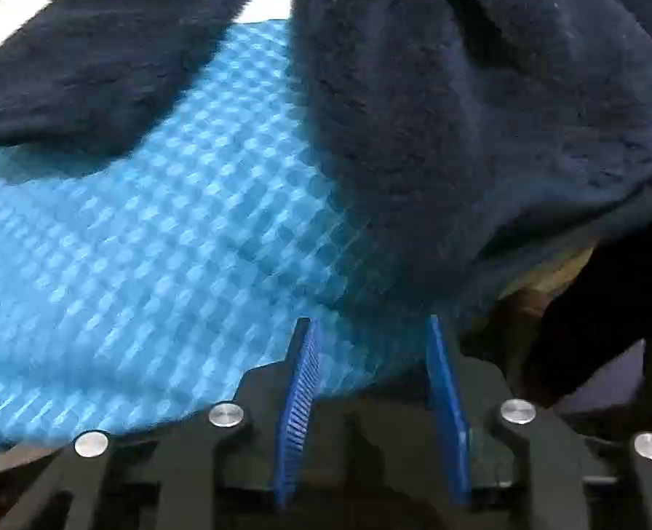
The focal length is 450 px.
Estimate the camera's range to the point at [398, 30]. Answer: approximately 7.2 inches
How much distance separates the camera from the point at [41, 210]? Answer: approximately 7.4 inches
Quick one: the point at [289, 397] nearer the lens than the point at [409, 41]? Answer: yes
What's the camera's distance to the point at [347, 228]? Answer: approximately 7.3 inches
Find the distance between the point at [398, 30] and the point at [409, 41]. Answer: approximately 0.4 inches
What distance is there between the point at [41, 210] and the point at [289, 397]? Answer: approximately 6.8 inches
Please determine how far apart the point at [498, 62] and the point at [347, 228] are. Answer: approximately 4.3 inches
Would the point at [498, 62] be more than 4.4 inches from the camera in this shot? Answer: yes
